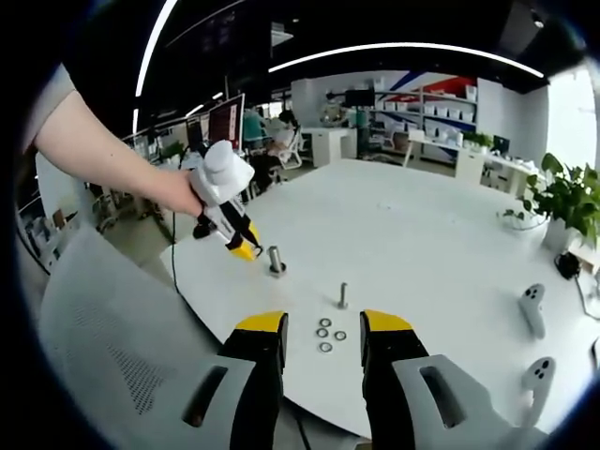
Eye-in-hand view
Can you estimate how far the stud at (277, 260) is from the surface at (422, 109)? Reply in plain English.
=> From the surface at (422, 109) to the stud at (277, 260) it is 18.2 feet.
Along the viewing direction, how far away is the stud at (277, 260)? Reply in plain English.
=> Seen from the camera, the stud at (277, 260) lies at a depth of 1.2 feet.
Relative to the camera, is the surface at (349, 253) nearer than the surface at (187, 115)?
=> yes
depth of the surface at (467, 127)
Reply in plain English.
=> The photo places the surface at (467, 127) at a depth of 11.2 feet.
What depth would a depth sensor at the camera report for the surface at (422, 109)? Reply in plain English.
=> The surface at (422, 109) lies at roughly 13.1 feet from the camera.
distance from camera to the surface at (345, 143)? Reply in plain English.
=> From the lens, the surface at (345, 143) is about 12.4 feet away.
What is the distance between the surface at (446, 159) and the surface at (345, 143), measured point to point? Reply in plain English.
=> The real-world distance between the surface at (446, 159) and the surface at (345, 143) is approximately 9.5 feet.
